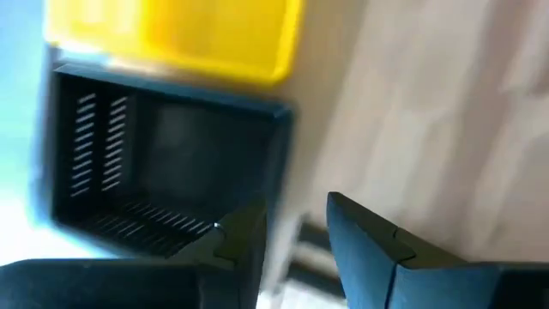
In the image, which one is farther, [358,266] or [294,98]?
[294,98]

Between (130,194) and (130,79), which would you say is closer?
(130,79)

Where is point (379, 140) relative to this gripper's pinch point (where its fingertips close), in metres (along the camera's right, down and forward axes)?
(0.112, -0.039, 0.219)

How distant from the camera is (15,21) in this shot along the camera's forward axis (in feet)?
1.419

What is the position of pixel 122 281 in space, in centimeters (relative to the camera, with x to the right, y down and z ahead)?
(-1.9, 1.5, 3.4)

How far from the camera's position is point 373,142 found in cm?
33.0

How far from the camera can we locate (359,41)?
32.2 cm

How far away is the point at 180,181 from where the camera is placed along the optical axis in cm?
39.6

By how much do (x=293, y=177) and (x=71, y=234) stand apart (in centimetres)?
30.0

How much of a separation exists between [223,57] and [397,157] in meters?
0.247

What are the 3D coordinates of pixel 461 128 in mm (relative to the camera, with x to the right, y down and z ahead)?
(206, -32, 307)

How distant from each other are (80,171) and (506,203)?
20.69 inches

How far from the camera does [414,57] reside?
12.20 inches

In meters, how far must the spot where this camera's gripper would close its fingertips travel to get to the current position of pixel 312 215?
0.256

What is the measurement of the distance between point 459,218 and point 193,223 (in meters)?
0.337

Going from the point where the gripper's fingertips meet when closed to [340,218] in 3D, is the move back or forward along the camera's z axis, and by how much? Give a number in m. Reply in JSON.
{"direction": "back", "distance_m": 0.022}

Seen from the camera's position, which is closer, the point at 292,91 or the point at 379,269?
the point at 379,269

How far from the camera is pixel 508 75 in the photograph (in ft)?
0.954

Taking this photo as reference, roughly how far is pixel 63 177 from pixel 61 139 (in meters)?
0.051

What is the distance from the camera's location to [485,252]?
316 millimetres

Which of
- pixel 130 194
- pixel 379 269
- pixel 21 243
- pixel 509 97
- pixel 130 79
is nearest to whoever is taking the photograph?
pixel 379 269

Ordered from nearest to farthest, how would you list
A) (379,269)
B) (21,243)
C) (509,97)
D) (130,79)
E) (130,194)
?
1. (379,269)
2. (509,97)
3. (130,79)
4. (130,194)
5. (21,243)

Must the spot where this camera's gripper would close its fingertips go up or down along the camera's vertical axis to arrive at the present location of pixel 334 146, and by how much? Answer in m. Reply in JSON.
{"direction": "up", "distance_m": 0.033}

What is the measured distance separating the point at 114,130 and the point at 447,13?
0.441 m

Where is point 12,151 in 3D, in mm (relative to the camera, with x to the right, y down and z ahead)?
(-447, -10, 465)

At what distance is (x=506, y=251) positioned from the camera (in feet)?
1.018

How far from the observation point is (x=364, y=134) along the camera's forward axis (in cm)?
33.2
